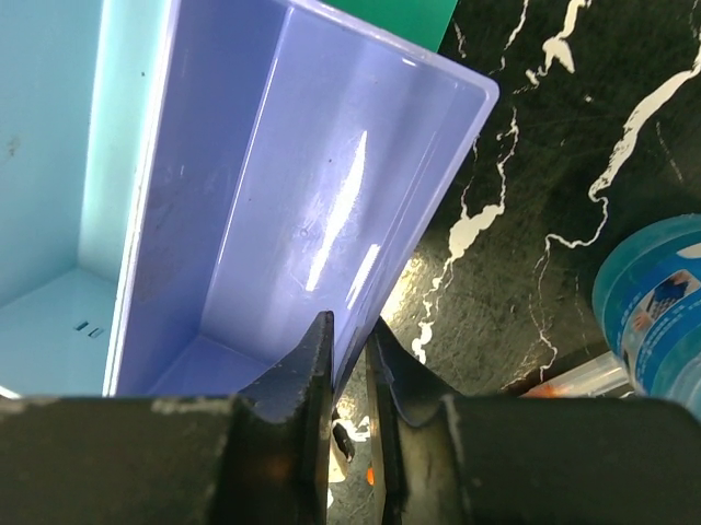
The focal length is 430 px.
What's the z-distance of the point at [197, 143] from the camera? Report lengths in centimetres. 13.3 centimetres
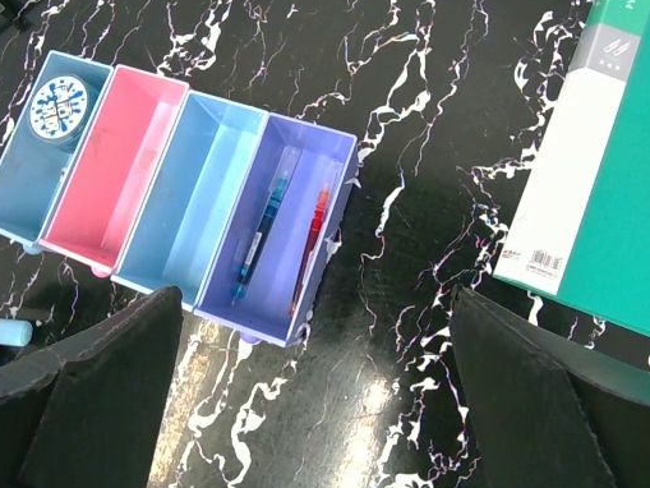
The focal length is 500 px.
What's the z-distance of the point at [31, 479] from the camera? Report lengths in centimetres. 7.2 centimetres
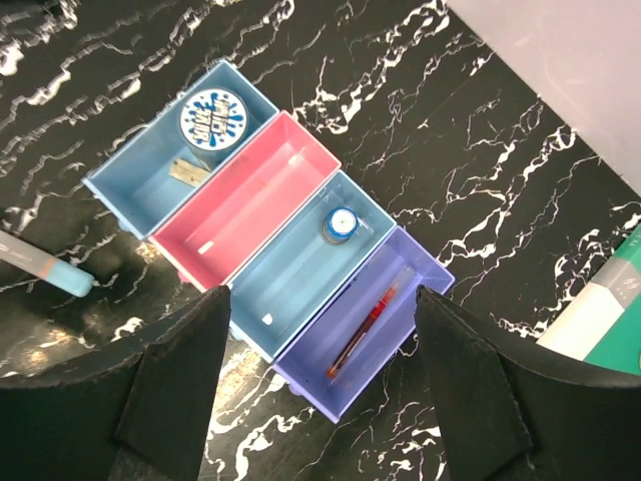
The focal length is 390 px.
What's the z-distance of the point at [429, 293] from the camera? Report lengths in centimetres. 13.4 centimetres
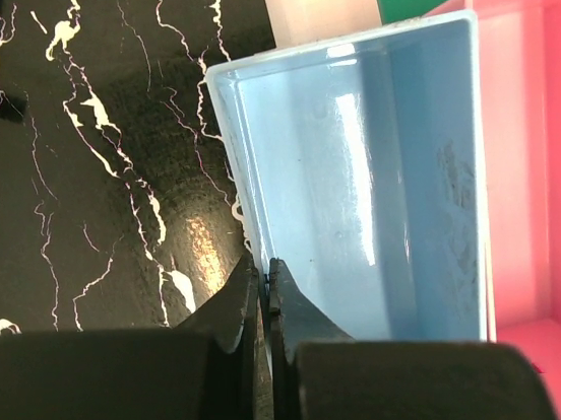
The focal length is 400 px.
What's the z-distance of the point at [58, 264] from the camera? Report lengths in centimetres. 20.7 centimetres
